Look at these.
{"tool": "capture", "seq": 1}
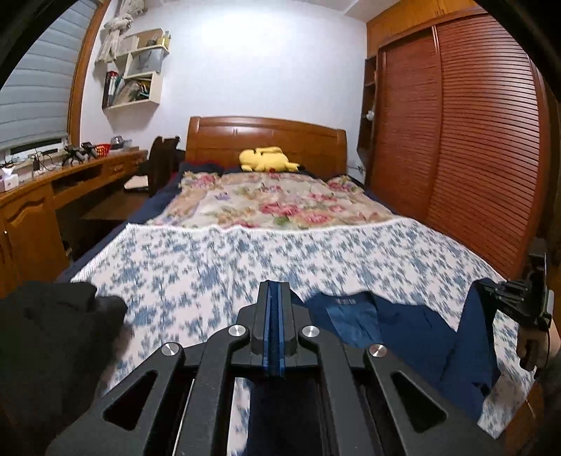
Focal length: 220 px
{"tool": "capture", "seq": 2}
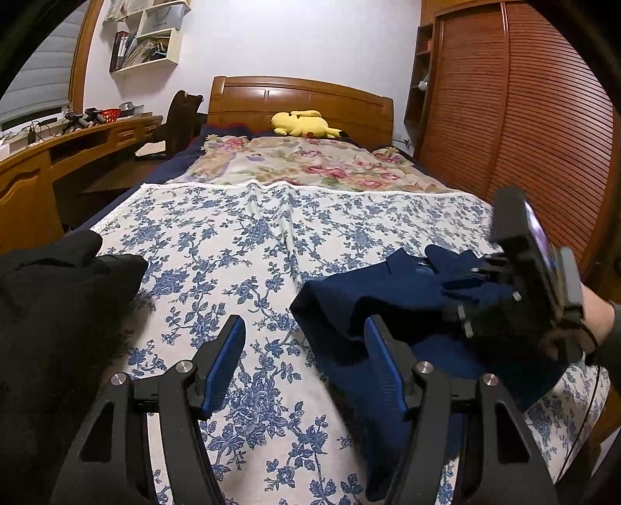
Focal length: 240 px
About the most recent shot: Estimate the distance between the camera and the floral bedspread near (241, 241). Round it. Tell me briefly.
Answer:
Around 0.4 m.
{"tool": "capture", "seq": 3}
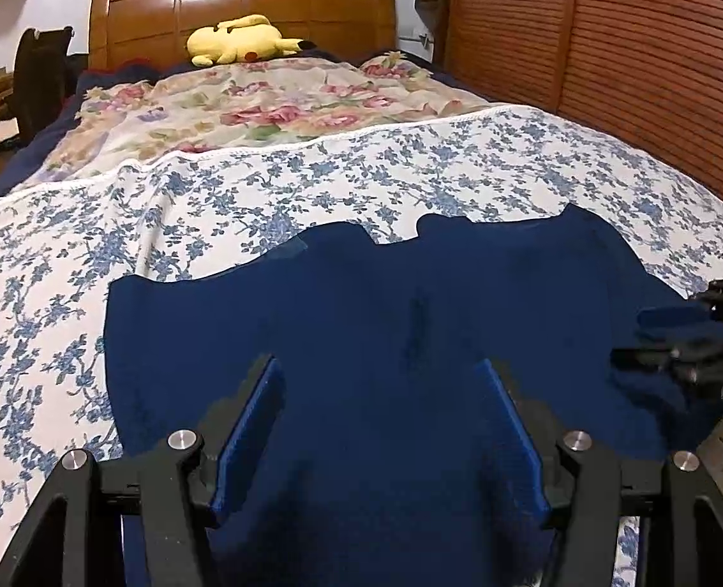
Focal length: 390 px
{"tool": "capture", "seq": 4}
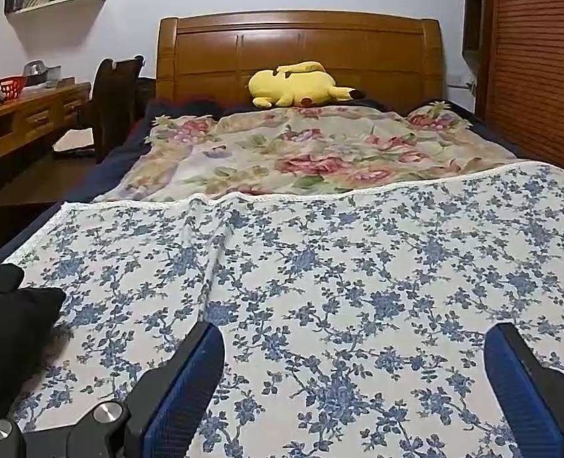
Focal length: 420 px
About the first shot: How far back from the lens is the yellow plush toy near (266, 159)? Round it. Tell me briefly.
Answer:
I'd estimate 1.5 m.
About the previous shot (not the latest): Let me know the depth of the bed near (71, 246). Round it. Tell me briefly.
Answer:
Estimated at 0.4 m.
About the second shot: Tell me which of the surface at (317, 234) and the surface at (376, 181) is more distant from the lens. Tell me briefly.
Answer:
It's the surface at (376, 181).
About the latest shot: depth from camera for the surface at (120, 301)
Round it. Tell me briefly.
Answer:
0.5 m or so.
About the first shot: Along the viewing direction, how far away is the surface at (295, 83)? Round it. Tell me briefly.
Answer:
1.5 m, roughly.
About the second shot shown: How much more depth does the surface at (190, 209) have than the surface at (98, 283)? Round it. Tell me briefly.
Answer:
Estimated 0.3 m.
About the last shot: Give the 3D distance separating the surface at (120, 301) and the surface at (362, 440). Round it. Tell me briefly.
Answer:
Roughly 0.4 m.
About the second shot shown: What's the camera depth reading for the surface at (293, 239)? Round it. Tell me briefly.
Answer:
About 0.4 m.
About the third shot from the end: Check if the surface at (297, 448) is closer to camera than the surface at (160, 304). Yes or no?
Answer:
yes
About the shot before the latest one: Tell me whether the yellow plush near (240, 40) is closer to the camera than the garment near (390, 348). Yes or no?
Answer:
no
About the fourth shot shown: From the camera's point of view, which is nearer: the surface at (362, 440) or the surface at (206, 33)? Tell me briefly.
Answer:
The surface at (362, 440) is closer.
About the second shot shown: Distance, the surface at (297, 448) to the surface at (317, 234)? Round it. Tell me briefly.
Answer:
They're about 0.4 m apart.
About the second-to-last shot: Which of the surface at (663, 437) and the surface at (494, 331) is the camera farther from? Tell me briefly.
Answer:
Probably the surface at (494, 331).
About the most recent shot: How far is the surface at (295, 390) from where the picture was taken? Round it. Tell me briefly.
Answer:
0.4 m.
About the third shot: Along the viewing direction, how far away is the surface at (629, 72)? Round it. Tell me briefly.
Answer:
Depth: 0.7 m.
